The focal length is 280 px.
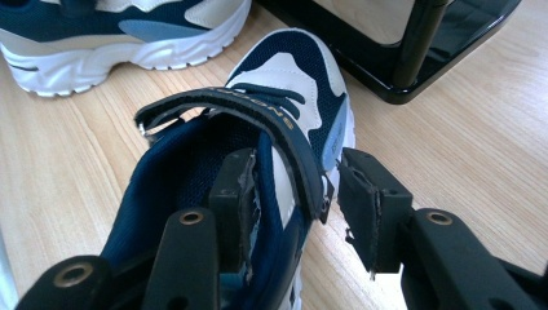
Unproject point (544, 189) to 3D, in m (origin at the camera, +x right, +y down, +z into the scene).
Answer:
(0.160, 0.021, 0.165)

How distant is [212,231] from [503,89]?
0.755 feet

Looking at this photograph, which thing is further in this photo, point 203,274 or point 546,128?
point 546,128

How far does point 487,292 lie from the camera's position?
4.7 cm

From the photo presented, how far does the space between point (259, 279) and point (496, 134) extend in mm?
187

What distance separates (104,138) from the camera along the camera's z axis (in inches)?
9.02

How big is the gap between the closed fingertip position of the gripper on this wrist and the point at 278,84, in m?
0.062

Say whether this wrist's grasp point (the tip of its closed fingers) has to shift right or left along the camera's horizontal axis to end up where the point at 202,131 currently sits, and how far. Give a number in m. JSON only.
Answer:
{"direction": "left", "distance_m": 0.039}

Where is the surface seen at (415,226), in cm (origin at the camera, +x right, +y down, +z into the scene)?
(3.4, 1.7, 6.6)

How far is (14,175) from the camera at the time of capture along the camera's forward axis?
226 millimetres

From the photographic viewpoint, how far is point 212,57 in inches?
9.75

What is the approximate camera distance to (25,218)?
0.678 ft

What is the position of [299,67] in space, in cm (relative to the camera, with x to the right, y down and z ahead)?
(1.6, -5.2, 16.9)

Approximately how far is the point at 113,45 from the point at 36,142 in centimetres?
10.6

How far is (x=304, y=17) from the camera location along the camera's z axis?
242 millimetres

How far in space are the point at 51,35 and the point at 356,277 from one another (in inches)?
10.71

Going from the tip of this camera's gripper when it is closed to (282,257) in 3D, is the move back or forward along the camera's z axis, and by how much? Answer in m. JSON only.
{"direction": "back", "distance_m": 0.023}

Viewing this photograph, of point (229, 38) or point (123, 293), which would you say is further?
point (229, 38)

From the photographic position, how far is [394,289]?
15.4 cm

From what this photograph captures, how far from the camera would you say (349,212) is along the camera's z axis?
0.092m

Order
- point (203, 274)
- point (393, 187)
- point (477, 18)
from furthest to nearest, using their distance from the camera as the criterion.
point (477, 18)
point (393, 187)
point (203, 274)

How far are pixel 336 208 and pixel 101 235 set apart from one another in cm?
16.0

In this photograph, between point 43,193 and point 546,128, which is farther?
point 43,193

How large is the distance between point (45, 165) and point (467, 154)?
0.313 m

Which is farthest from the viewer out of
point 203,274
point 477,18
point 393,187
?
point 477,18

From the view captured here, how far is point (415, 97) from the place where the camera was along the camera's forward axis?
0.672 ft

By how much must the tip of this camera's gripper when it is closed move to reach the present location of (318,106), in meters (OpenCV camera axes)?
(0.015, -0.032, 0.037)
